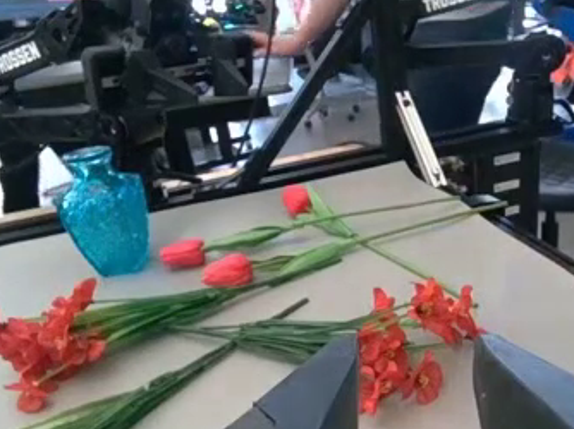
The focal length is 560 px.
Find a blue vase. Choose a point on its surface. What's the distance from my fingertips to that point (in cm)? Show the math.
Where the fingertips would meet: at (418, 370), depth: about 11.0 cm
Blue vase: at (100, 206), depth: about 54.8 cm
Forward = object depth - fingertip depth = 54.8 - 11.0 = 43.8 cm
Right of the fingertips: about -27.3 cm
Down from the fingertips: about -8.5 cm
Distance = sqrt(forward^2 + right^2 + down^2) = sqrt(43.8^2 + (-27.3)^2 + (-8.5)^2) = 52.3 cm
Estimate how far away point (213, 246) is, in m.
0.597
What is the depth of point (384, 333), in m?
0.365
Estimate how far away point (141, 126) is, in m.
0.671
